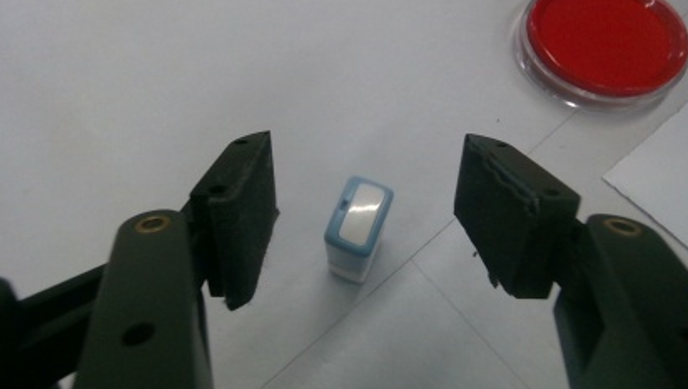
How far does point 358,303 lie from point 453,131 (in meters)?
0.094

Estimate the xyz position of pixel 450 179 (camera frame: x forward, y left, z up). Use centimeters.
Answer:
(16.9, -4.9, 0.7)

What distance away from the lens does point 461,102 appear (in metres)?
0.185

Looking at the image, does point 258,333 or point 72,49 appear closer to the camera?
point 258,333

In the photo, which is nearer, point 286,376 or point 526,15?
point 286,376

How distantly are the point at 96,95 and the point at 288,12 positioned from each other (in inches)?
4.46

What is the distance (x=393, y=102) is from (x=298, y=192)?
0.067 m

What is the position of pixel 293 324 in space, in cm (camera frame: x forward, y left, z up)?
(14.7, 2.1, -5.3)

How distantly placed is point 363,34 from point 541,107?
0.334 ft

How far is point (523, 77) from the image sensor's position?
0.623 feet

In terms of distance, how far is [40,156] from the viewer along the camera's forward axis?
17.7 centimetres

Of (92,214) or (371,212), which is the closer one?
(371,212)

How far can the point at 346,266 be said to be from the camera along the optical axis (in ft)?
0.390

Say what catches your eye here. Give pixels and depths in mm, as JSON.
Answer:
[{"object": "little blue stamp", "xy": [358, 229], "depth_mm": 101}]

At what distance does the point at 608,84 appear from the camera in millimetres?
170

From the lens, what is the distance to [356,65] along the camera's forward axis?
7.62 inches

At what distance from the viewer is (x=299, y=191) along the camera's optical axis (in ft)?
0.551

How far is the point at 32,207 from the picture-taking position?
16.7 centimetres
